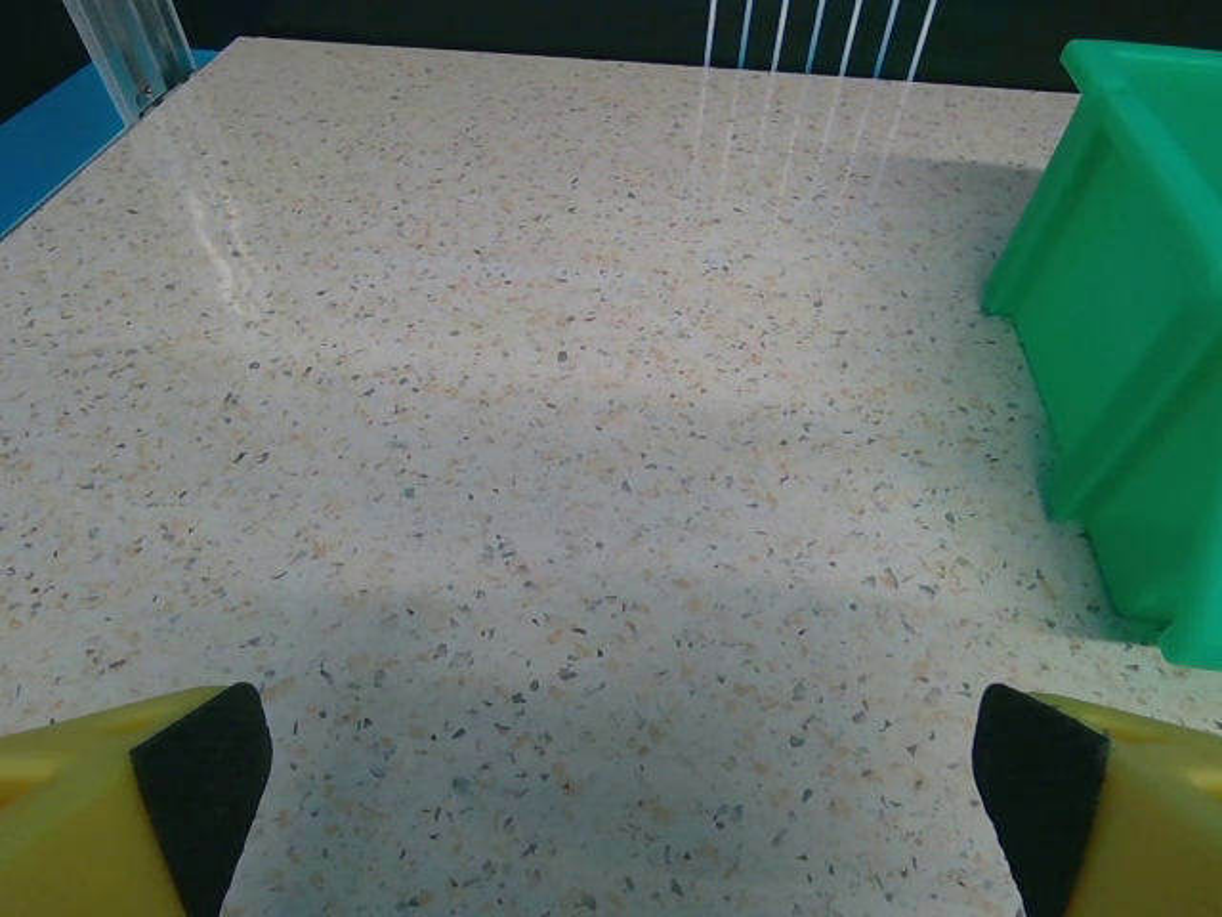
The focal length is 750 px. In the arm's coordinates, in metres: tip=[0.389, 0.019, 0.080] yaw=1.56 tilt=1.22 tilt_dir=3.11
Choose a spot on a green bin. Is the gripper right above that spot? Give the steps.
Green bin: at (1104, 281)
Spot straight below the gripper: (605, 876)
Gap right in the picture ≈ 0.133 m
Gap up in the picture ≈ 0.135 m
Picture right, in the arm's axes = (cos(yaw), sin(yaw)) = (cos(1.56), sin(1.56)) = (0.011, 1.000)
Picture up, in the arm's axes = (-sin(yaw), cos(yaw)) = (-1.000, 0.011)
Move = gap right · picture right + gap up · picture up = 0.133 · (0.011, 1.000) + 0.135 · (-1.000, 0.011) = (-0.134, 0.134) m
Goal = tip + move = (0.389, 0.019) + (-0.134, 0.134) = (0.255, 0.153) m
Length of the move = √((-0.134)² + 0.134²) = 0.190 m
Lined up (within 0.02 m)? 0.190 ≥ 0.02, so no
